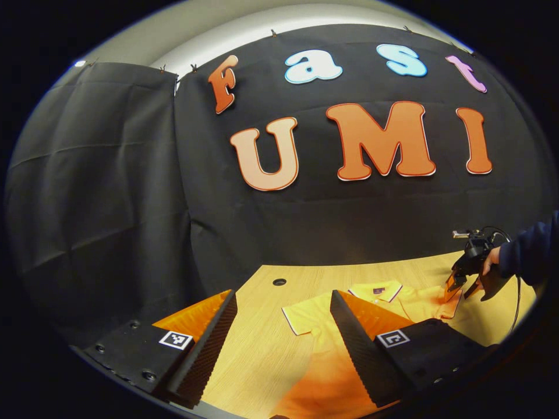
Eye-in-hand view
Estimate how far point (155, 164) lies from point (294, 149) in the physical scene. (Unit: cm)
about 65.1 cm
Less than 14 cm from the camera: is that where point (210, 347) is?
yes
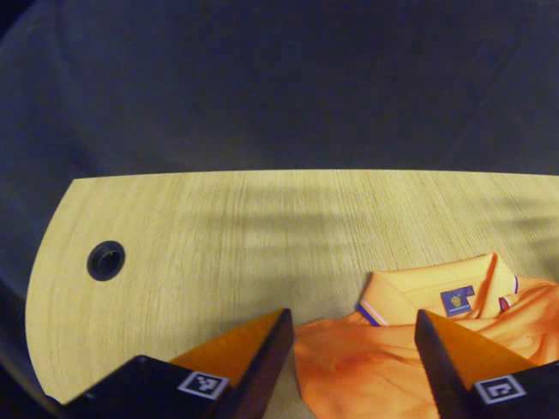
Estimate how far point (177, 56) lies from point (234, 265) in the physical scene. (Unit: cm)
about 24.1 cm
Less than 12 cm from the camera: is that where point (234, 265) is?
no
